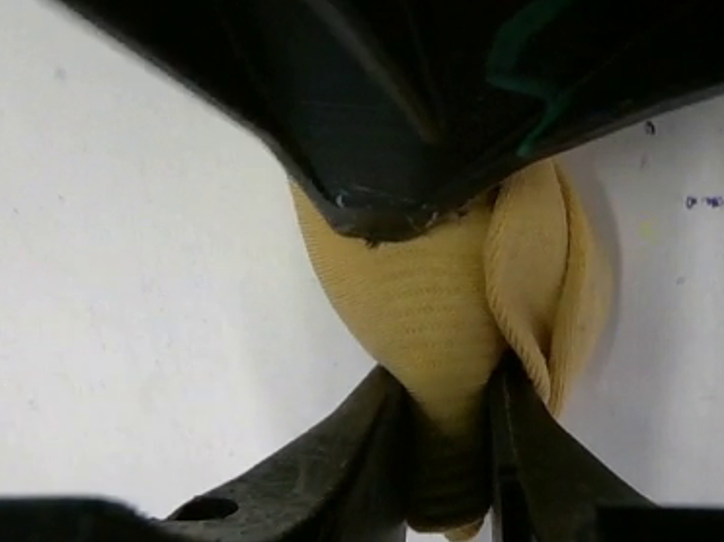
From the viewpoint of this photo, the socks near (426, 297) is 11.8 cm away.
From where the picture was taken, the surface at (408, 92) is about 8.1 cm away.
The distance from the camera to the surface at (479, 205) is 11.3 cm.
From the lens, the surface at (615, 227) is about 13.2 cm away.
In this image, the depth of the surface at (346, 164) is roughly 10.3 cm.
